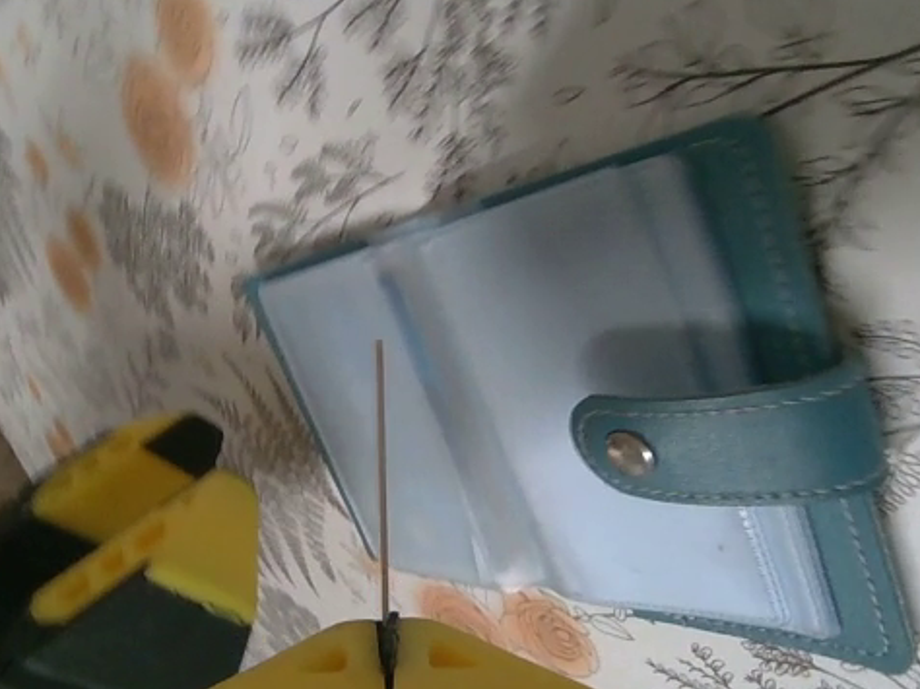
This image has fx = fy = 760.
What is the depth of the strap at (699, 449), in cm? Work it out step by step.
True size ~ 4.7 cm
Edges: (590, 466), (878, 422)
Size in the image = sqrt((878 - 590)**2 + (466 - 422)**2) = 291 px
Depth = focal length * true size / size in the image = 760 * 4.7 / 291 = 12.3 cm
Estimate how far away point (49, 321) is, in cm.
42.1
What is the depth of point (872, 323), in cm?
11.8
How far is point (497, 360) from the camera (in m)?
0.168
